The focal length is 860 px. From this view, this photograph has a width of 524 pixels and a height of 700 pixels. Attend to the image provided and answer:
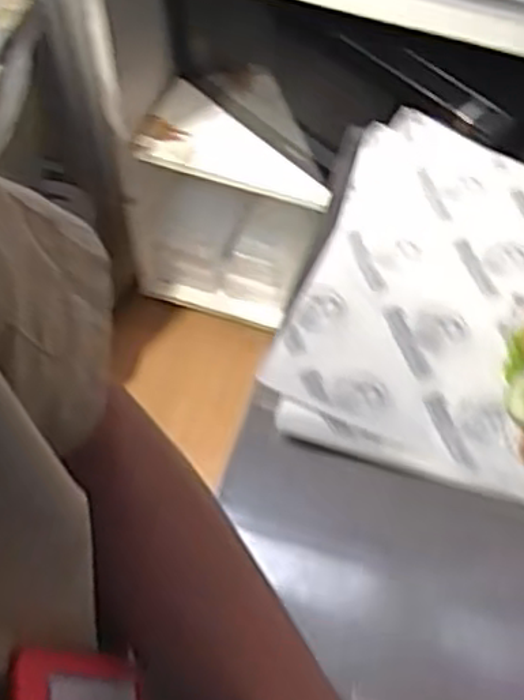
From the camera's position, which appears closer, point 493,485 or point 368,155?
point 493,485

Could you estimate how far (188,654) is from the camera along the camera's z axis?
0.407 metres

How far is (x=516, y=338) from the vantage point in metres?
0.650

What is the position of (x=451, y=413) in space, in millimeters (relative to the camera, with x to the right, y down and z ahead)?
(138, 45, 624)

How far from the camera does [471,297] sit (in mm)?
675

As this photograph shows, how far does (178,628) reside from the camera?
403 mm

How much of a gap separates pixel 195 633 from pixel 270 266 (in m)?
1.106

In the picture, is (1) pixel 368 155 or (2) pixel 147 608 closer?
(2) pixel 147 608

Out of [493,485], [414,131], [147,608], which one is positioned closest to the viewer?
[147,608]

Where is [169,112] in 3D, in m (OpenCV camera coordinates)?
(-0.140, -0.362, 1.286)

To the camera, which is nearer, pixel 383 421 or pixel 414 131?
pixel 383 421

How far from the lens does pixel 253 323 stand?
62.03 inches

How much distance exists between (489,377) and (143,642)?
1.107 ft

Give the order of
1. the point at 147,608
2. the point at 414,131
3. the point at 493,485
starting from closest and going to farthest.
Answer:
the point at 147,608
the point at 493,485
the point at 414,131

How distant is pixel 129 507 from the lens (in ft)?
1.280

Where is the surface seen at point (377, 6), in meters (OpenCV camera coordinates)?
(0.124, -0.370, 0.880)

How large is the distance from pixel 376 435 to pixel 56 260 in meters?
0.314

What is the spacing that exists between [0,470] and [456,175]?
0.548 meters

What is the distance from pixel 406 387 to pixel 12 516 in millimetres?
380

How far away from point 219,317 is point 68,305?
50.23 inches

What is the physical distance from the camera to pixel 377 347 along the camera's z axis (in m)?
0.652

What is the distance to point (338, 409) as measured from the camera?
2.030 feet

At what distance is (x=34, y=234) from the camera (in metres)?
0.353
